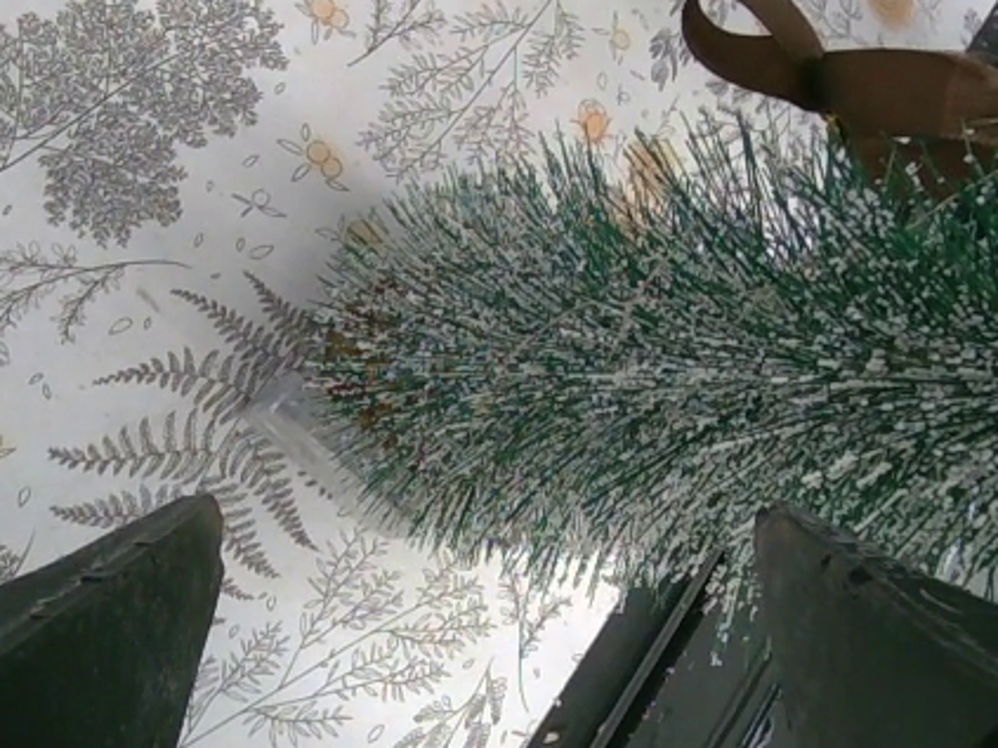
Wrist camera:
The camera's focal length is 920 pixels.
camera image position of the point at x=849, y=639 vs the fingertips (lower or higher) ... lower
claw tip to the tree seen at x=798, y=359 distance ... 7.4 cm
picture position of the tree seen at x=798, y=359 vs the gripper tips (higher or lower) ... higher
